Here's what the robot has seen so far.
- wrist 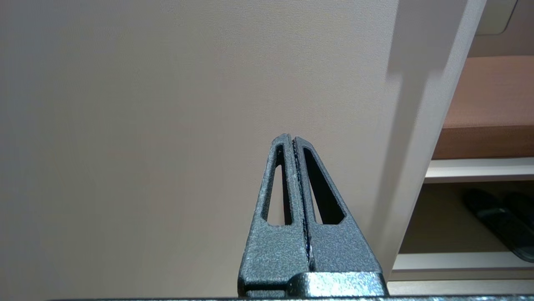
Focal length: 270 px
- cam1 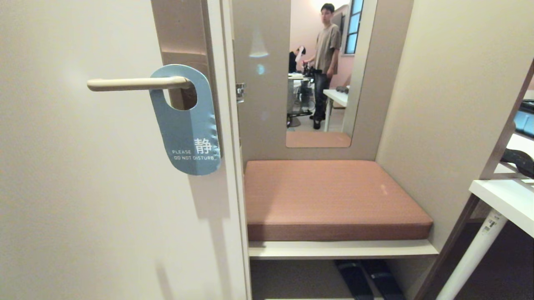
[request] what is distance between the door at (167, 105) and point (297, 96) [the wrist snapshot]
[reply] 7.1 in.
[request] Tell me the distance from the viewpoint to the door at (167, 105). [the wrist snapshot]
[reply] 14.7 in.
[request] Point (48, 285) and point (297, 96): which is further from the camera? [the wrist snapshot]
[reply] Point (48, 285).
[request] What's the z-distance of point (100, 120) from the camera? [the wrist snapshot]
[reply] 15.3 in.
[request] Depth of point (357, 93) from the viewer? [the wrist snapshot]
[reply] 14.5 in.
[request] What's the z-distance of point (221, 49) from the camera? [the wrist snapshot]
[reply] 13.2 in.
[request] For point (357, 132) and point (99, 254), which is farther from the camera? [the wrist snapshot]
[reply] Point (99, 254).
